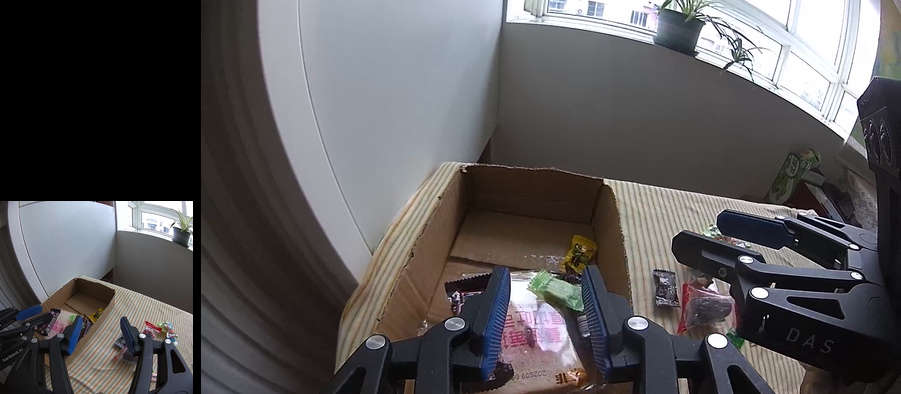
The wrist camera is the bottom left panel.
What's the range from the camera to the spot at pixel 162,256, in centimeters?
Around 46.7 centimeters.
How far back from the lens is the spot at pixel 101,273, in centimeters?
Roughly 62.8 centimeters.
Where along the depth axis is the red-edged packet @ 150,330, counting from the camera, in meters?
The camera is 0.190 meters from the red-edged packet @ 150,330.
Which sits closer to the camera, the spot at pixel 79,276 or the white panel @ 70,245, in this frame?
Looks like the white panel @ 70,245.
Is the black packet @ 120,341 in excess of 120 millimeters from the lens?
Yes
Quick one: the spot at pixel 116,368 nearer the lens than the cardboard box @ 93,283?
Yes
